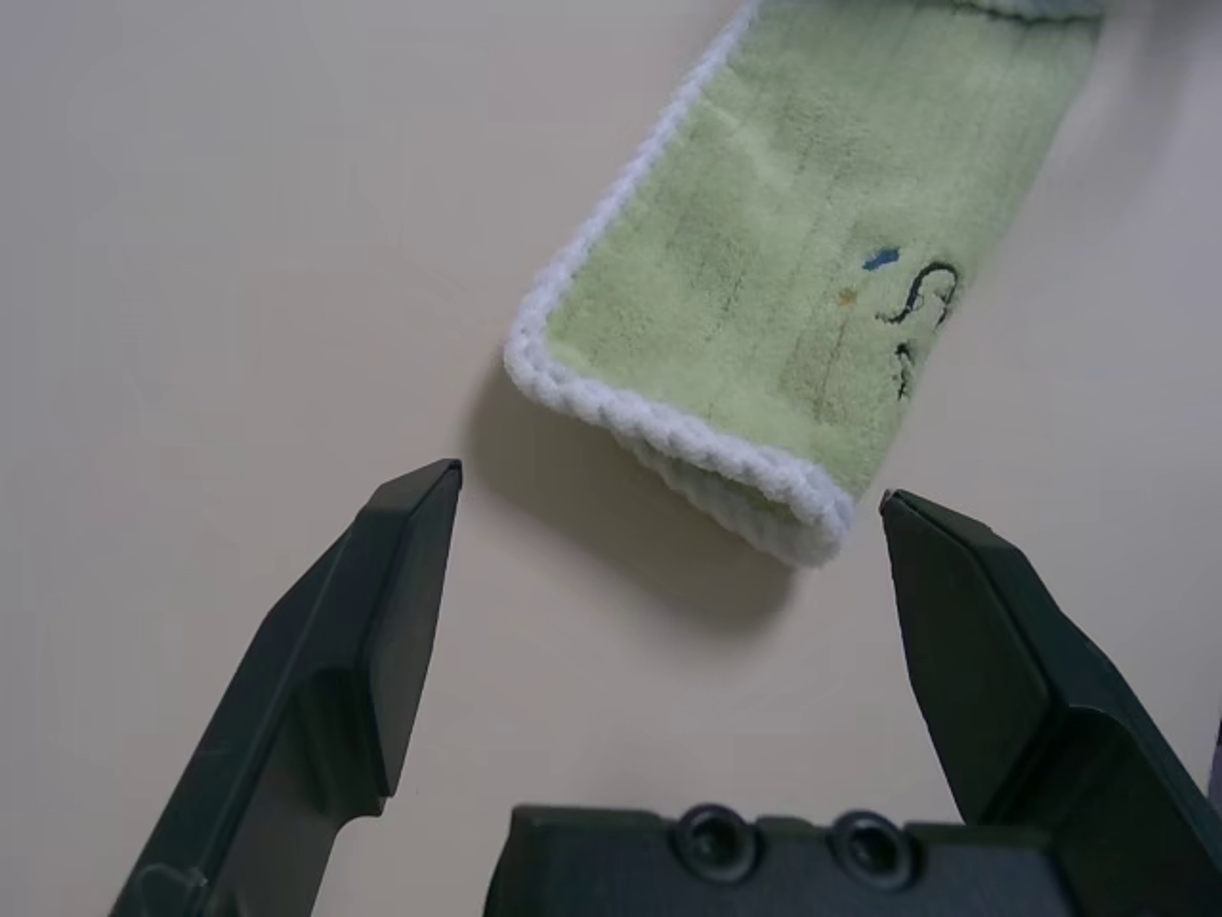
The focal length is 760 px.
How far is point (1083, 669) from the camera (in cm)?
8.0
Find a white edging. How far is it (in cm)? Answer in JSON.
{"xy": [642, 425], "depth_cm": 16.6}
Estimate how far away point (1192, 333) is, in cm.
21.2
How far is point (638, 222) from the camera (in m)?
0.204
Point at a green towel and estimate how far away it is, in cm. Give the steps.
Location: (739, 316)
Opposite edges: (648, 139), (959, 303)
Span in the image = √((959 - 648)² + (303 - 139)²) = 352 px
Real span ≈ 9.7 cm
Distance = focal length × real span / span in the image = 760 × 9.7 / 352 = 20.9 cm
